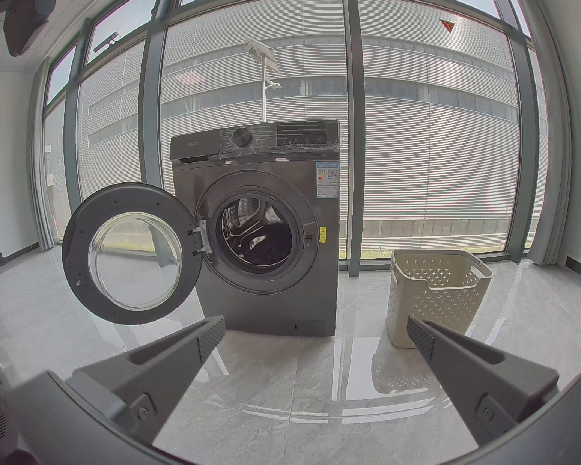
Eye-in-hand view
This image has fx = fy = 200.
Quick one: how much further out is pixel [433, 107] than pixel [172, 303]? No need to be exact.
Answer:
Around 285 mm.
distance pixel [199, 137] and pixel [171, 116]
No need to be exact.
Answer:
Around 1028 mm.
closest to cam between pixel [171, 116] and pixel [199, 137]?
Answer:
Pixel [199, 137].
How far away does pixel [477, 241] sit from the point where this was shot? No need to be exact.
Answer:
Around 1128 mm.
